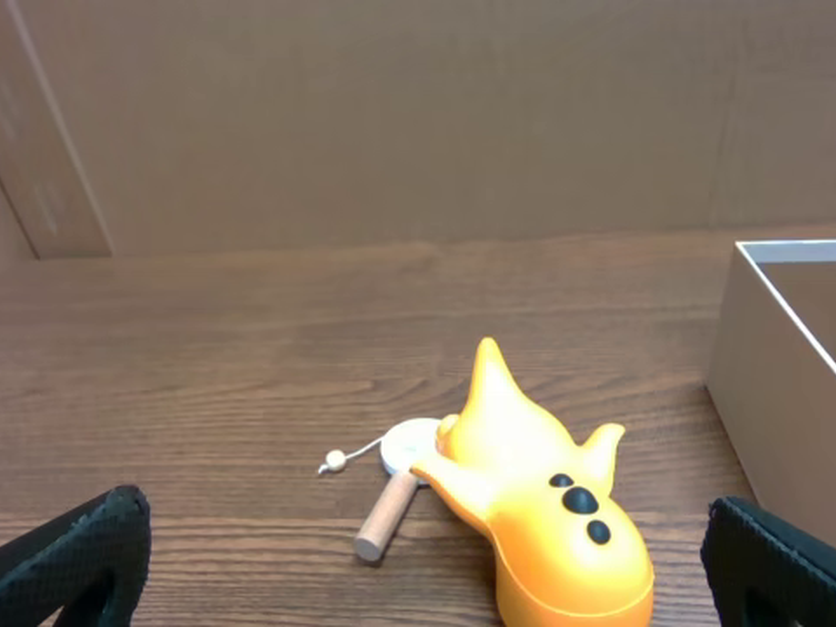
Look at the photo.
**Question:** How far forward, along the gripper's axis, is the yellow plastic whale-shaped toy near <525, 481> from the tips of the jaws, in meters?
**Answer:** 0.115

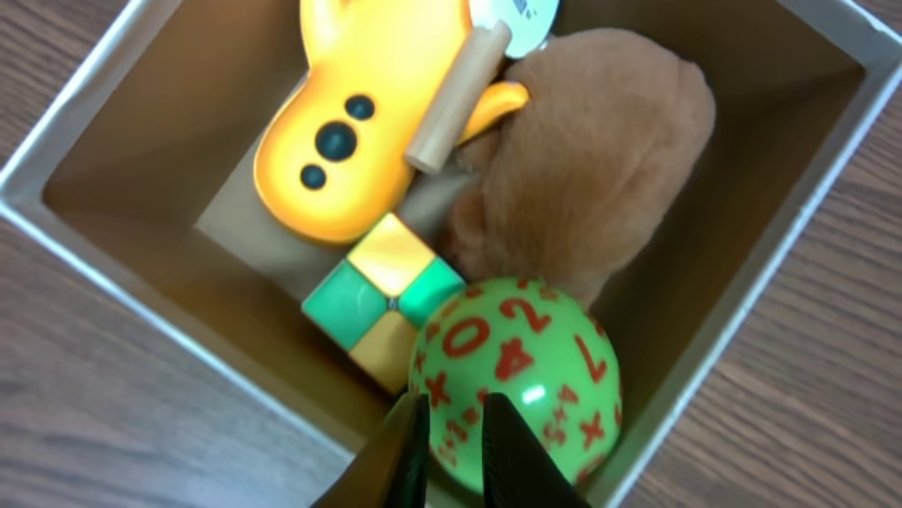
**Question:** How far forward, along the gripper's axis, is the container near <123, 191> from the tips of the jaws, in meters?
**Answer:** 0.080

